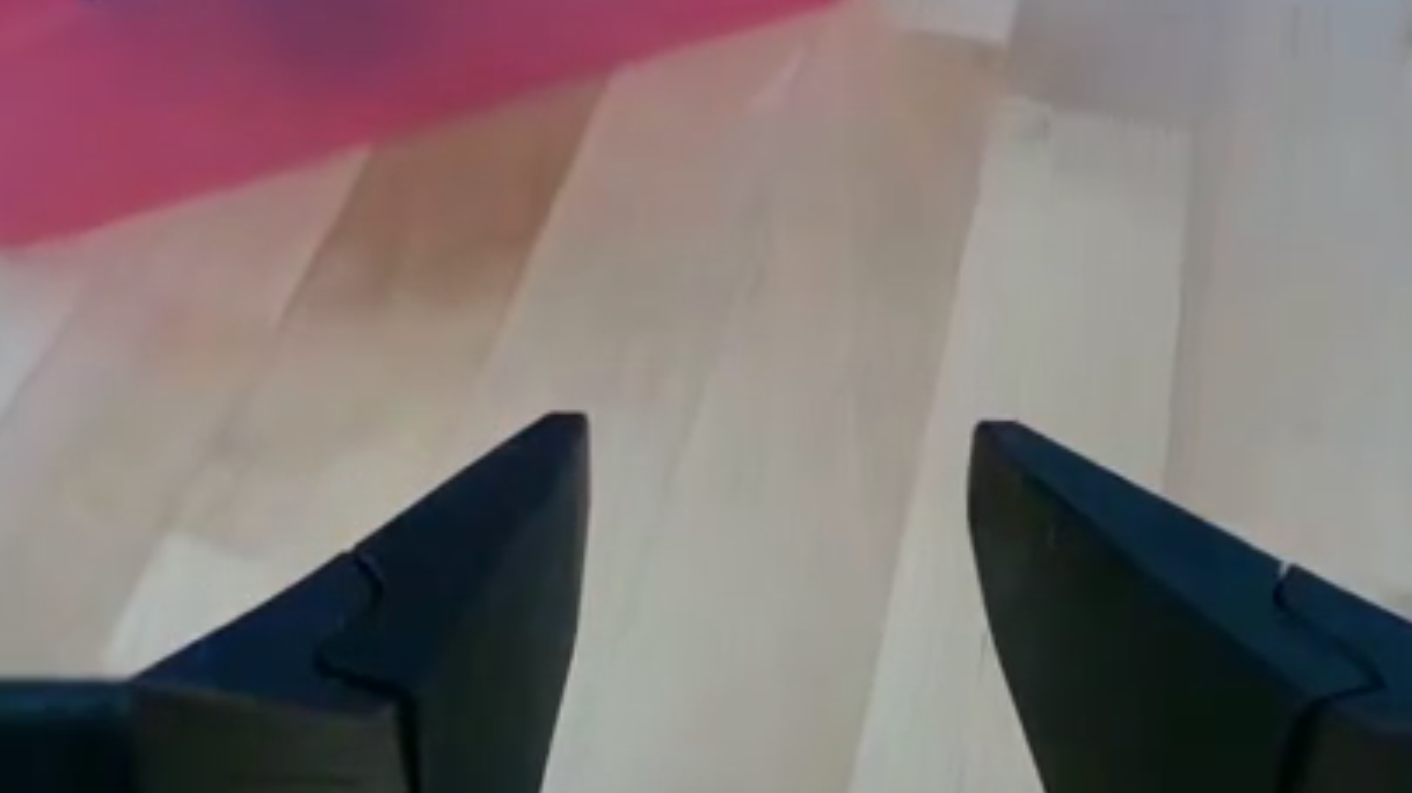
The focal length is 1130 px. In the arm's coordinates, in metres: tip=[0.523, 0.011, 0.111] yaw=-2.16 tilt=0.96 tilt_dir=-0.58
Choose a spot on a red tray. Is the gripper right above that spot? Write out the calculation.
Red tray: pixel (419, 29)
Where the gripper would land: (740, 730)
Error right in the picture ≈ -0.066 m
Error up in the picture ≈ 0.135 m
Picture right, in the arm's axes = (cos(yaw), sin(yaw)) = (cos(-2.16), sin(-2.16)) = (-0.556, -0.831)
Picture up, in the arm's axes = (-sin(yaw), cos(yaw)) = (0.831, -0.556)
Move = error right × picture right + error up × picture up = -0.066 × (-0.556, -0.831) + 0.135 × (0.831, -0.556) = (0.149, -0.020) m
Target = tip + move = (0.523, 0.011) + (0.149, -0.020) = (0.672, -0.009) m
Distance to move = √(0.149² + (-0.020)²) = 0.150 m
Lined up (within 0.02 m)? 0.150 ≥ 0.02, so no
